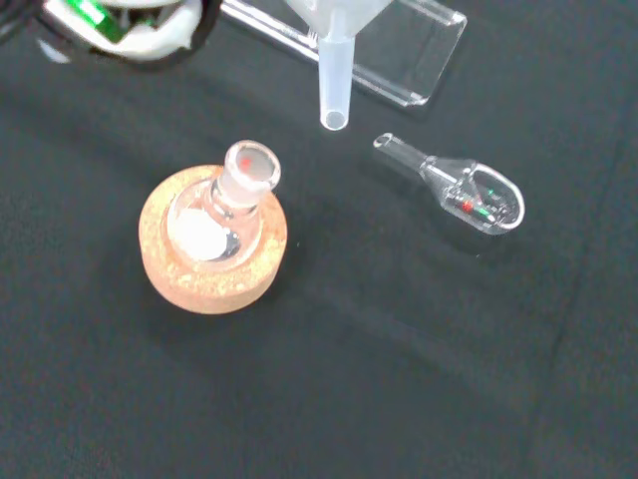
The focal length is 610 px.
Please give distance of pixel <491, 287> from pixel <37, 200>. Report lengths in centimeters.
27.6

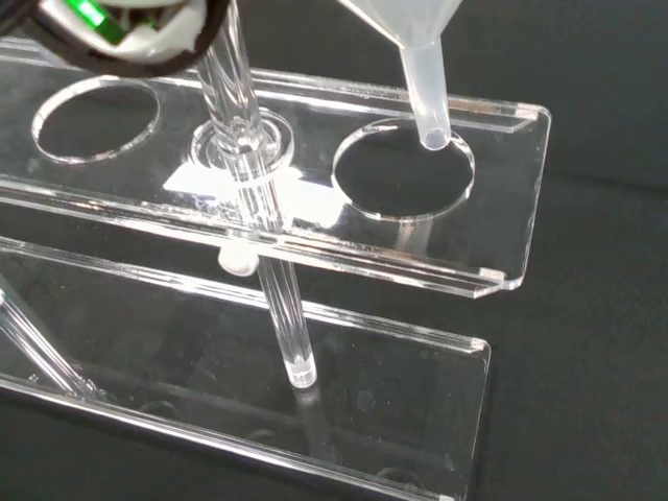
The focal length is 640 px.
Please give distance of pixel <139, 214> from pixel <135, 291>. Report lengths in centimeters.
21.8

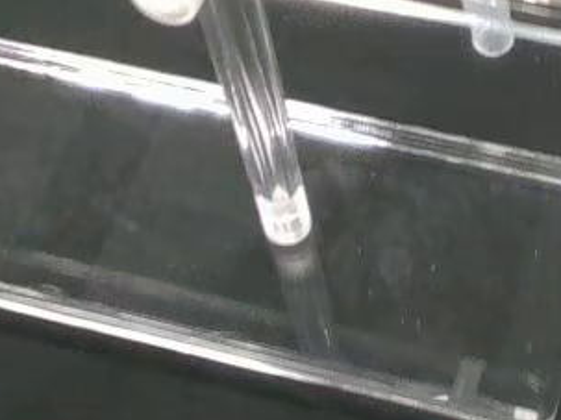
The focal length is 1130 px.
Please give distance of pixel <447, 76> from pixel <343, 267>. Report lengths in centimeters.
8.5

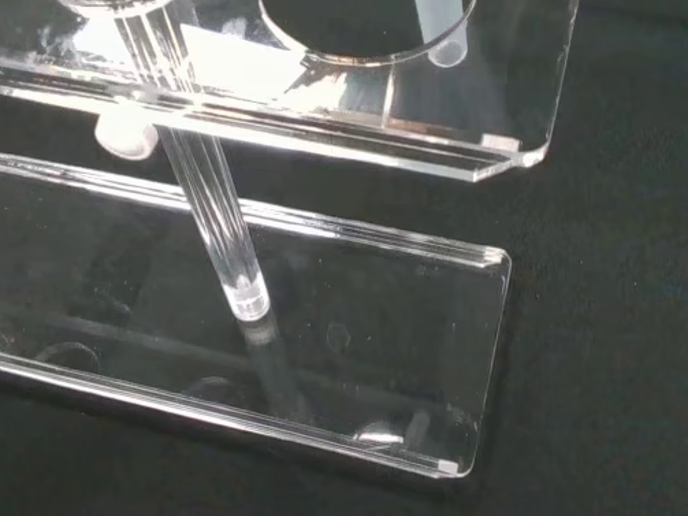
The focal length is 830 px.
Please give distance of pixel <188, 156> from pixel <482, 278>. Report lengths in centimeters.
15.2

